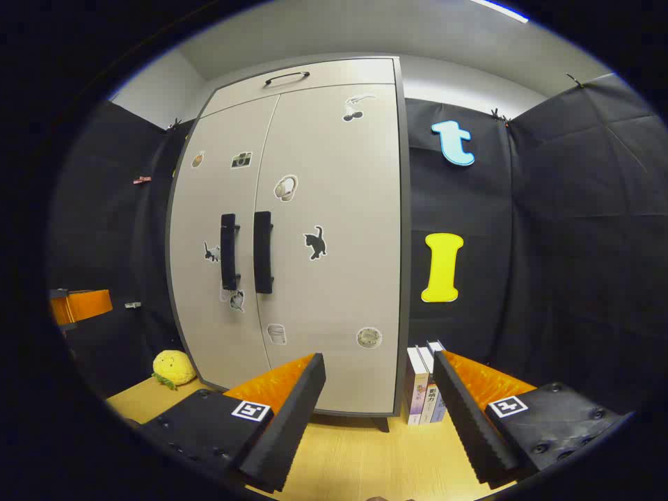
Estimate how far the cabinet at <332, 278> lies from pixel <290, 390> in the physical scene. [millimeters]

264 millimetres

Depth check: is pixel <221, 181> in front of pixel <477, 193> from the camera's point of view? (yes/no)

Yes

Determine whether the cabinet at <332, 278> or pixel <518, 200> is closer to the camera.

The cabinet at <332, 278>

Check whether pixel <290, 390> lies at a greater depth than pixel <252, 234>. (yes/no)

No

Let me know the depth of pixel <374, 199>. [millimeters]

340 millimetres

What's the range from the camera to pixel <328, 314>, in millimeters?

363 millimetres

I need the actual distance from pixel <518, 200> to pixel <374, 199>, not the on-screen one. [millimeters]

834 millimetres

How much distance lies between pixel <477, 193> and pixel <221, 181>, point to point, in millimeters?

916 millimetres

